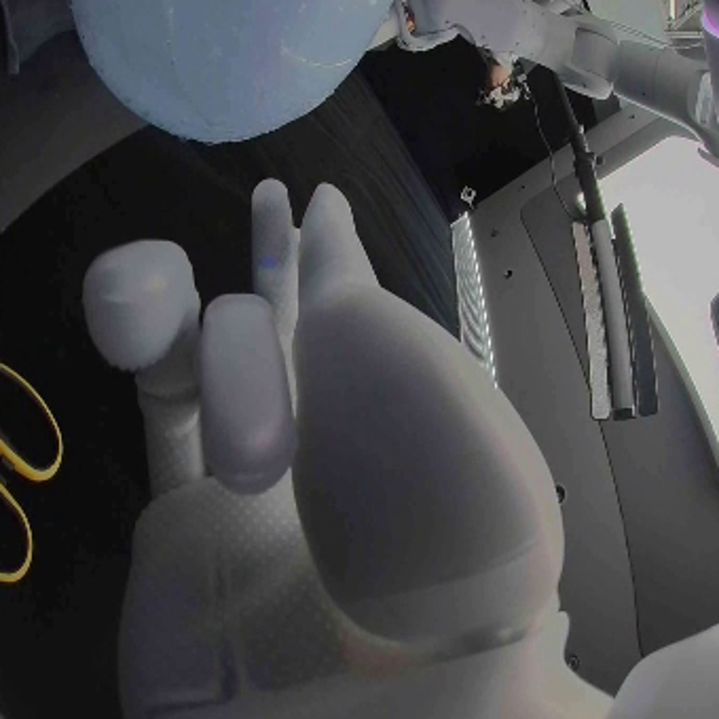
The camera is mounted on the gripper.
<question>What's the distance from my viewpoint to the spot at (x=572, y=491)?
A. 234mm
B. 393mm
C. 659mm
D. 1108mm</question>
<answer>D. 1108mm</answer>
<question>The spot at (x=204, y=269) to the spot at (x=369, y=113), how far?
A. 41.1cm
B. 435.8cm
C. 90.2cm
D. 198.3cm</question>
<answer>D. 198.3cm</answer>
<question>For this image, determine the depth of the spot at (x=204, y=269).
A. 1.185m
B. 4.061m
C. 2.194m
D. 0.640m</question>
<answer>D. 0.640m</answer>
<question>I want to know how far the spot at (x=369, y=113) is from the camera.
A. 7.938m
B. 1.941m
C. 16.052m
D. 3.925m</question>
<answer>B. 1.941m</answer>
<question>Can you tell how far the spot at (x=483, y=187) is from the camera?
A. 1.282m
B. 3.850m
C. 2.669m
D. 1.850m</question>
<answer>C. 2.669m</answer>
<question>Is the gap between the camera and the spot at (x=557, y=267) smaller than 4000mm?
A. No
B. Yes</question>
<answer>B. Yes</answer>
